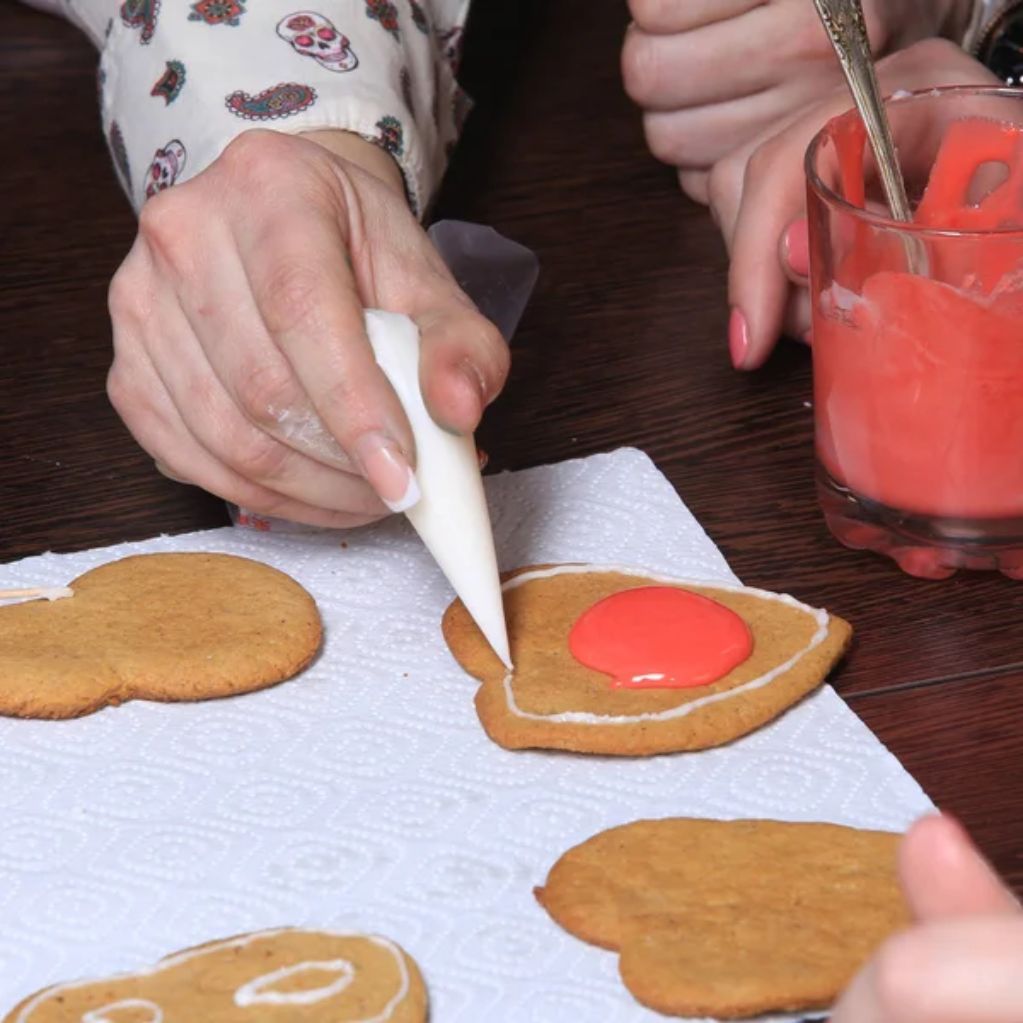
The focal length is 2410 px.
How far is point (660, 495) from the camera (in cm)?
66.2
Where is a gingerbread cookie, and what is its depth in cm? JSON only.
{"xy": [641, 660], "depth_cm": 58.6}
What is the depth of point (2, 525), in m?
0.663
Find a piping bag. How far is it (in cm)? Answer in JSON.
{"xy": [440, 449], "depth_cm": 57.9}
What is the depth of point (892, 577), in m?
0.625
